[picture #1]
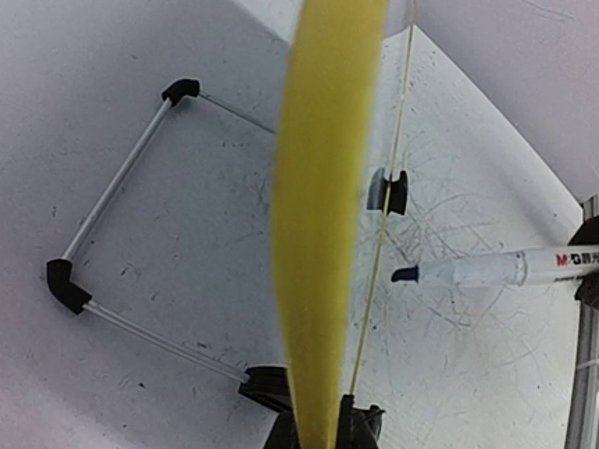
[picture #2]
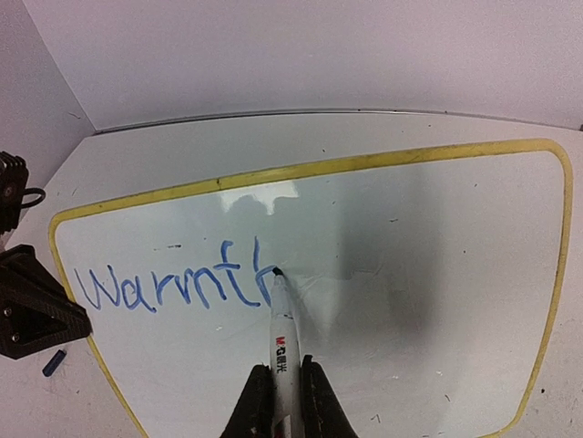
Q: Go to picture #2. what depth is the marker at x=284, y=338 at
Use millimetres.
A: 105 millimeters
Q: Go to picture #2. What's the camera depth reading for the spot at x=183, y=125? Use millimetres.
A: 581 millimeters
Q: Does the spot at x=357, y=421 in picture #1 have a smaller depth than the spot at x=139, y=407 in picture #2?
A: yep
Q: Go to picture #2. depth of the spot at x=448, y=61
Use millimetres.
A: 402 millimeters
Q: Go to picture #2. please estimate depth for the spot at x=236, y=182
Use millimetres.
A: 135 millimeters
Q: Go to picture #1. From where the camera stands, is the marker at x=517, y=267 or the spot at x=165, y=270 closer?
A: the marker at x=517, y=267
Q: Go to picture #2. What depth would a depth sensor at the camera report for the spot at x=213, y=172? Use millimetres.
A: 466 millimeters
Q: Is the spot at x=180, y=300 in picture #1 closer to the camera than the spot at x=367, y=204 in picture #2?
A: nope
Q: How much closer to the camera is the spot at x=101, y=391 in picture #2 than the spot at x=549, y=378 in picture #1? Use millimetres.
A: 67 millimeters
